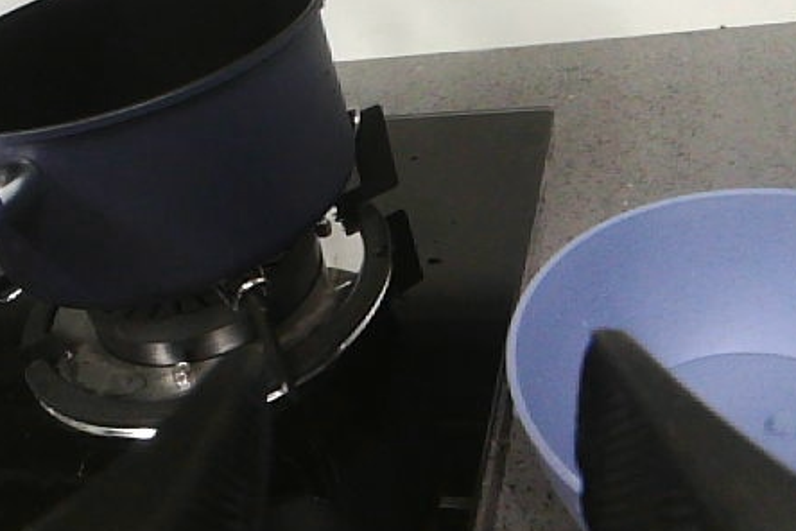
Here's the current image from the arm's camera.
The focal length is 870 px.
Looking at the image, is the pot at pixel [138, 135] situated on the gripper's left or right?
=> Left
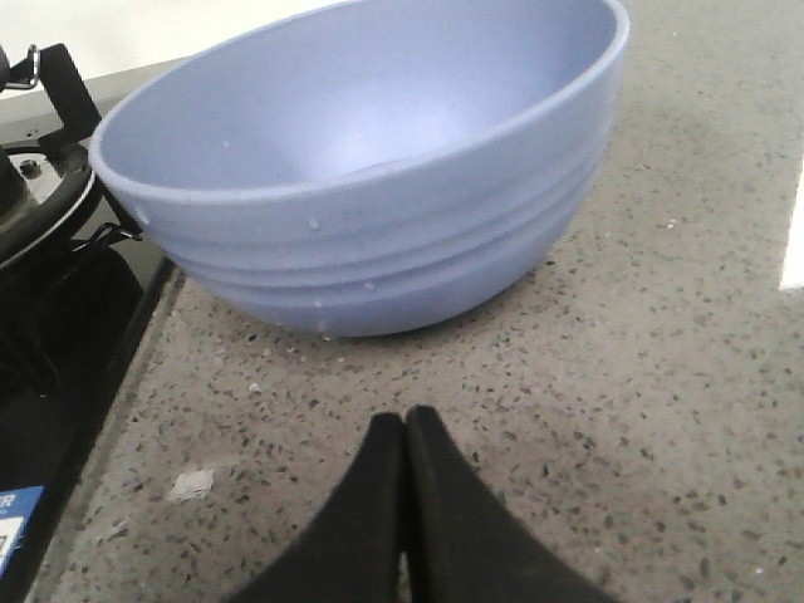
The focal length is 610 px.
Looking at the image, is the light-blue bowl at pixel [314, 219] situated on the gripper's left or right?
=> Left
